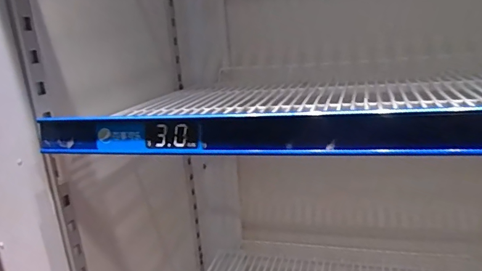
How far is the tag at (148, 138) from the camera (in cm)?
29.8
